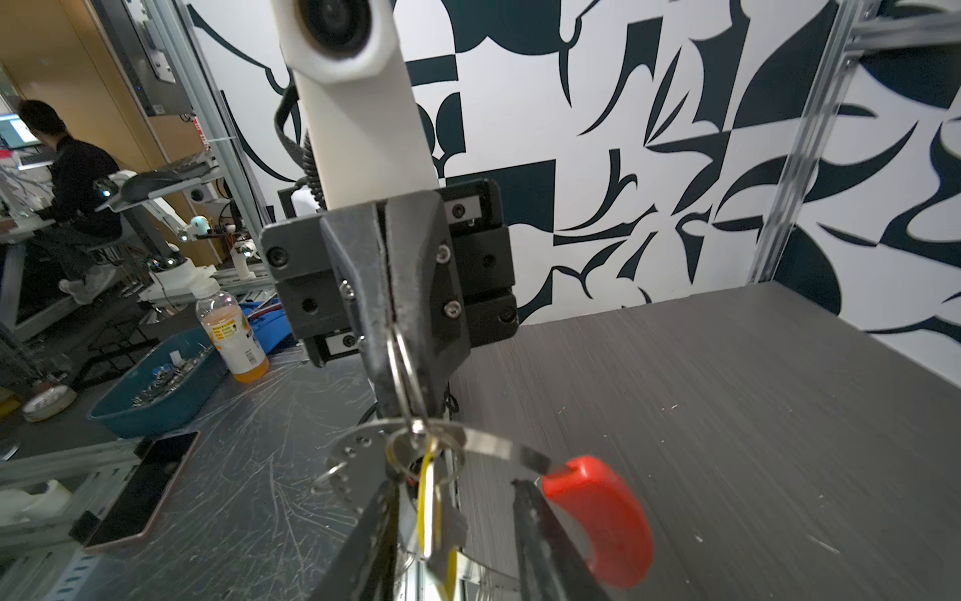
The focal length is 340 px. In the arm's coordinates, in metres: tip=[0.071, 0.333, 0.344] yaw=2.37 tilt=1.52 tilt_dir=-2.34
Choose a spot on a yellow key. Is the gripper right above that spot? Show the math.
Yellow key: pixel (432, 510)
Spot straight below the gripper: (454, 496)
Offset right in the image: about -0.002 m
Offset up in the image: about -0.015 m
Image right, in the arm's axes = (cos(yaw), sin(yaw)) = (cos(2.37), sin(2.37)) = (-0.717, 0.697)
Image up, in the arm's axes = (-sin(yaw), cos(yaw)) = (-0.697, -0.717)
Move = offset right * image right + offset up * image up = -0.002 * (-0.717, 0.697) + (-0.015) * (-0.697, -0.717) = (0.012, 0.009) m
Target = tip + move = (0.071, 0.333) + (0.012, 0.009) = (0.083, 0.342) m
Distance to move = sqrt(0.012^2 + 0.009^2) = 0.015 m
Lined up (within 0.02 m)? 0.015 < 0.02, so yes
